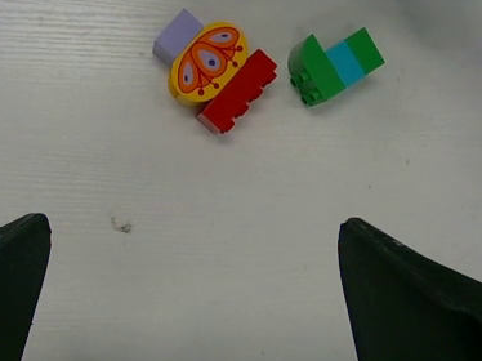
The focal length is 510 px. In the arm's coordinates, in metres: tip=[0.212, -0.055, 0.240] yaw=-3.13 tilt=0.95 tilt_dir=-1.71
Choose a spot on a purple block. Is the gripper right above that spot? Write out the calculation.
Purple block: at (186, 26)
Where the gripper would land: (141, 207)
Offset right in the picture ≈ 0.027 m
Offset up in the picture ≈ 0.126 m
Picture right, in the arm's axes = (cos(yaw), sin(yaw)) = (cos(-3.13), sin(-3.13)) = (-1.000, -0.012)
Picture up, in the arm's axes = (-sin(yaw), cos(yaw)) = (0.012, -1.000)
Move = offset right × picture right + offset up × picture up = 0.027 × (-1.000, -0.012) + 0.126 × (0.012, -1.000) = (-0.025, -0.126) m
Target = tip + move = (0.212, -0.055) + (-0.025, -0.126) = (0.187, -0.181) m
Distance to move = √((-0.025)² + (-0.126)²) = 0.128 m
Lined up (within 0.02 m)? 0.128 ≥ 0.02, so no
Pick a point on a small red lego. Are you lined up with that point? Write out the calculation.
Small red lego: at (258, 74)
Where the gripper would land: (141, 207)
Offset right in the picture ≈ 0.079 m
Offset up in the picture ≈ 0.095 m
Picture right, in the arm's axes = (cos(yaw), sin(yaw)) = (cos(-3.13), sin(-3.13)) = (-1.000, -0.012)
Picture up, in the arm's axes = (-sin(yaw), cos(yaw)) = (0.012, -1.000)
Move = offset right × picture right + offset up × picture up = 0.079 × (-1.000, -0.012) + 0.095 × (0.012, -1.000) = (-0.078, -0.096) m
Target = tip + move = (0.212, -0.055) + (-0.078, -0.096) = (0.134, -0.151) m
Distance to move = √((-0.078)² + (-0.096)²) = 0.124 m
Lined up (within 0.02 m)? 0.124 ≥ 0.02, so no
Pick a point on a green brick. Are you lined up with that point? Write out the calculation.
Green brick: at (361, 44)
Where the gripper would land: (141, 207)
Offset right in the picture ≈ 0.158 m
Offset up in the picture ≈ 0.121 m
Picture right, in the arm's axes = (cos(yaw), sin(yaw)) = (cos(-3.13), sin(-3.13)) = (-1.000, -0.012)
Picture up, in the arm's axes = (-sin(yaw), cos(yaw)) = (0.012, -1.000)
Move = offset right × picture right + offset up × picture up = 0.158 × (-1.000, -0.012) + 0.121 × (0.012, -1.000) = (-0.157, -0.123) m
Target = tip + move = (0.212, -0.055) + (-0.157, -0.123) = (0.055, -0.178) m
Distance to move = √((-0.157)² + (-0.123)²) = 0.199 m
Lined up (within 0.02 m)? 0.199 ≥ 0.02, so no
